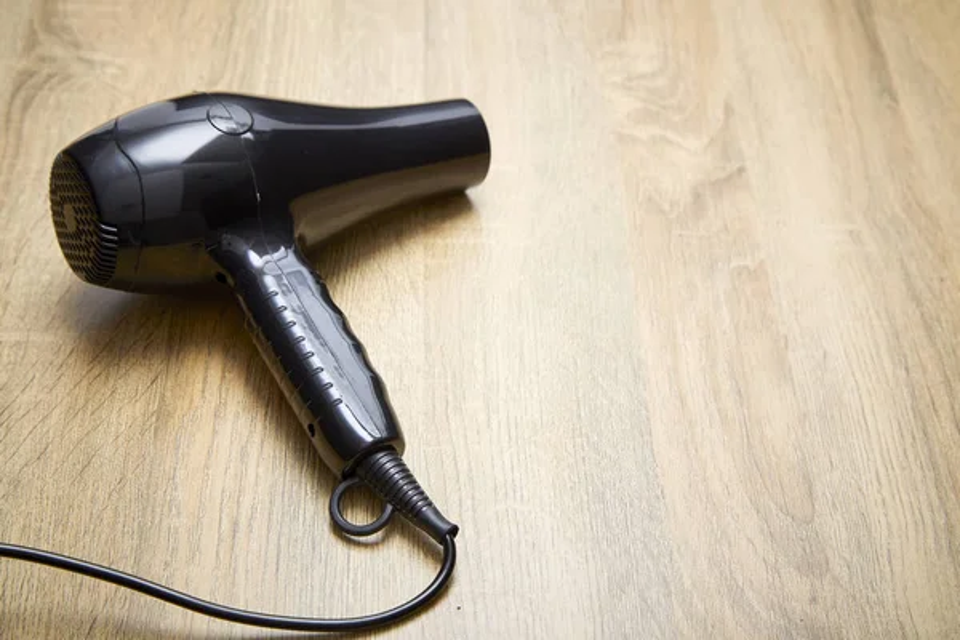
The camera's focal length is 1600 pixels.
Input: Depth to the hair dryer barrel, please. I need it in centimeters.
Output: 80.5 cm
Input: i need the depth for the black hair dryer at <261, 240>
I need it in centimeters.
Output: 77.3 cm
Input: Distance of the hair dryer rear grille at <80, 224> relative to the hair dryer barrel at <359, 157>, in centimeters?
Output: 14.3 cm
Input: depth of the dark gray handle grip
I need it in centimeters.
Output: 74.5 cm
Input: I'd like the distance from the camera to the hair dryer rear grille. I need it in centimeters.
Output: 75.3 cm
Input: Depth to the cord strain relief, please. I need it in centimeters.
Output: 72.7 cm
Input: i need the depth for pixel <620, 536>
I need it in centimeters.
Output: 75.4 cm
